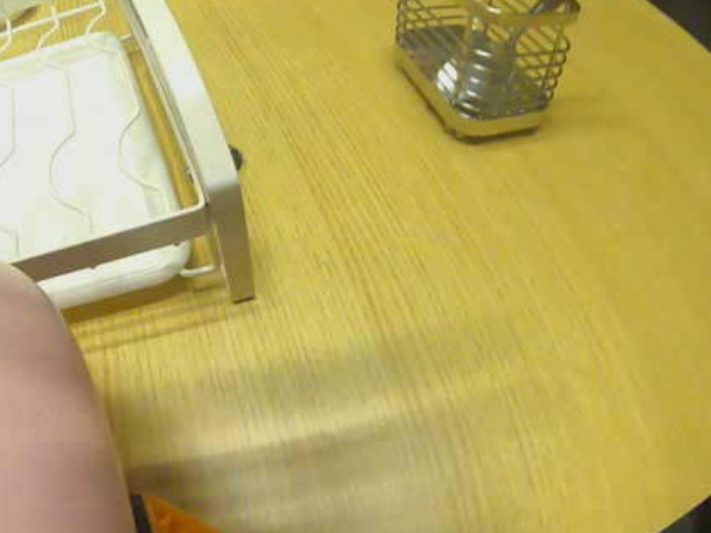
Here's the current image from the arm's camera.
**Looking at this photo, what's the depth of the spot at pixel (x=263, y=109)?
[A] 85cm [B] 52cm [C] 140cm [D] 31cm**
D

**Is the spot at pixel (x=112, y=248) further back in the scene than the spot at pixel (x=92, y=364)?
[A] Yes [B] No**
B

**What distance is the spot at pixel (x=190, y=314) from the camera at?
[A] 11cm [B] 23cm**
B

